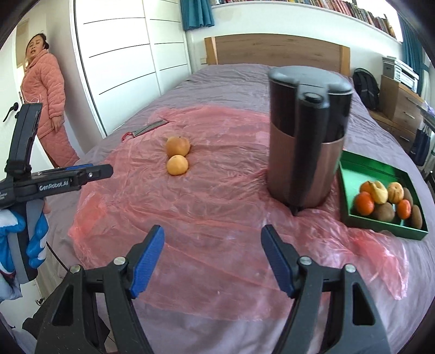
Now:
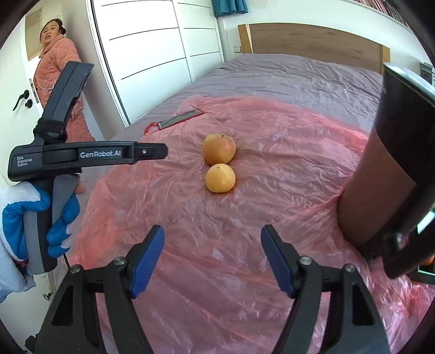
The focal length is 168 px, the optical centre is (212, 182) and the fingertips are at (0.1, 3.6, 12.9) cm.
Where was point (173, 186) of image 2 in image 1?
[145, 174]
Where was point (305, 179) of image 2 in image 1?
[238, 160]
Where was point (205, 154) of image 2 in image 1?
[167, 151]
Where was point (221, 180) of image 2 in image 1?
[178, 165]
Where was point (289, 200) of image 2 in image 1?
[225, 174]
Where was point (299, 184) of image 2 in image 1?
[233, 163]
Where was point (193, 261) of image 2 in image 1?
[157, 214]
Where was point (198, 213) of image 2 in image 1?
[162, 187]
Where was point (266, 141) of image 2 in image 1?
[212, 138]
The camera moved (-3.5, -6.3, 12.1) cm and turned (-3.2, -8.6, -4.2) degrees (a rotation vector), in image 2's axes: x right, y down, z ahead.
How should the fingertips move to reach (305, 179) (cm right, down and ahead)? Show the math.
In image 1: (238, 160)
Lens distortion: too large to triangulate
Estimated depth ≈ 25.4 cm
Right of the camera ≈ 15.9 cm
Down from the camera ≈ -0.6 cm
From the fingertips = (right, down, depth) − fingertips = (15.9, -0.6, 25.4) − (0.1, 3.6, 12.9) = (15.8, -4.2, 12.5) cm
Between the fingers? no
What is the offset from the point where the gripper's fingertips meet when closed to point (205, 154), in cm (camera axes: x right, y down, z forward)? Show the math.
In image 1: (167, 151)
Lens distortion: too large to triangulate
Estimated depth ≈ 34.0 cm
Right of the camera = (x − centre x) × depth / focal length = (205 − 212) × 34.0 / 168 = -1.4 cm
Down from the camera = (y − centre y) × depth / focal length = (154 − 182) × 34.0 / 168 = -5.7 cm
From the fingertips = (right, down, depth) − fingertips = (-1.4, -5.7, 34.0) − (0.1, 3.6, 12.9) = (-1.5, -9.3, 21.1) cm
Between the fingers? no
